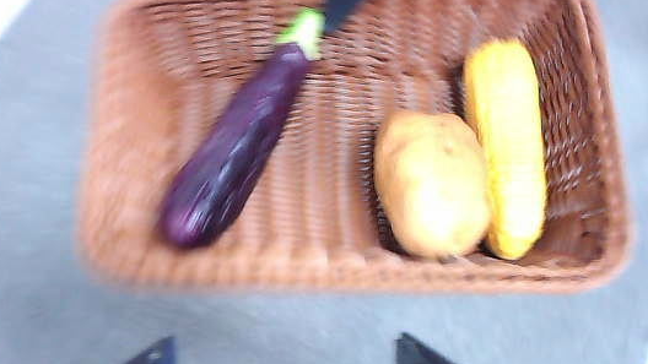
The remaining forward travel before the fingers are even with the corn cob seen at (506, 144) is 22.8 centimeters.
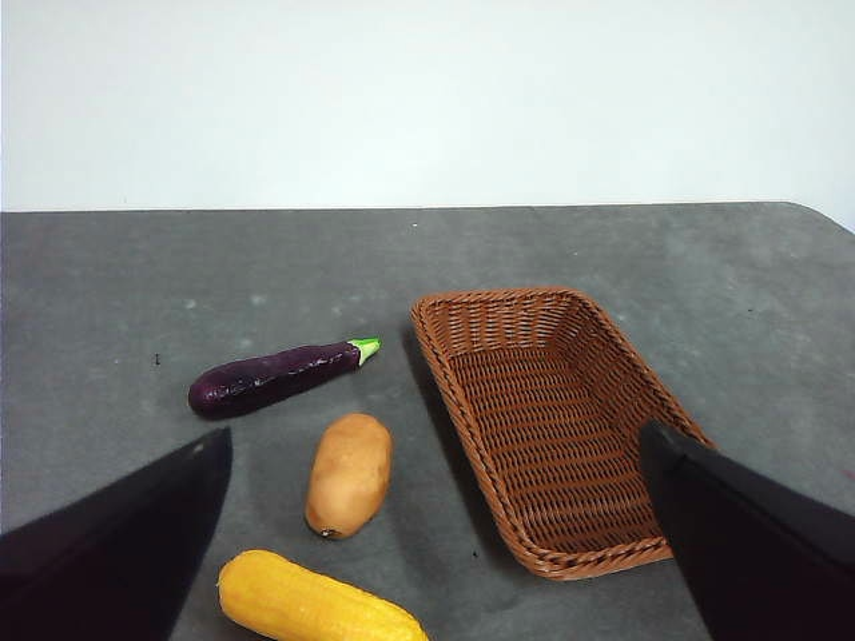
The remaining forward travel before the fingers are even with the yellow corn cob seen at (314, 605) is 15.8 centimeters.
